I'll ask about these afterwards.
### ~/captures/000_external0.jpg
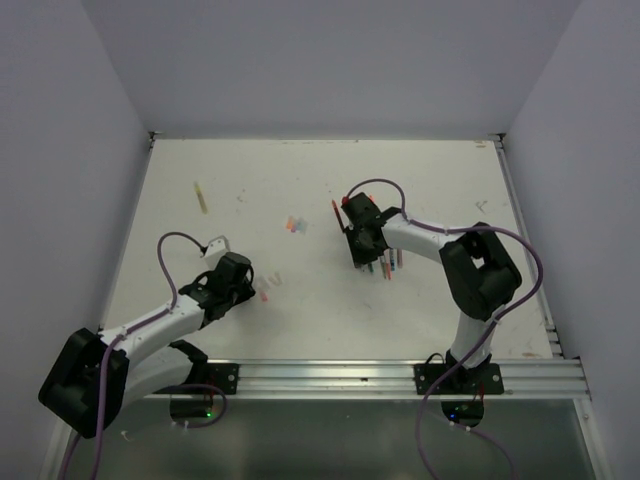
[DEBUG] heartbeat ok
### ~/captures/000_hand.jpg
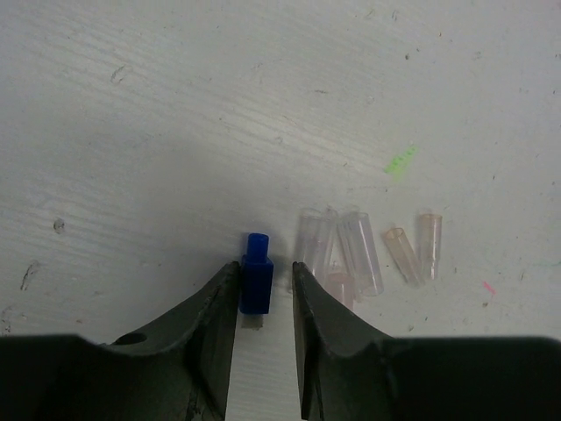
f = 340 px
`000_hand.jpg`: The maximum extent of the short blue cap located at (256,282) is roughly 35 mm.
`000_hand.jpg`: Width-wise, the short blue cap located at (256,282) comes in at 13 mm.
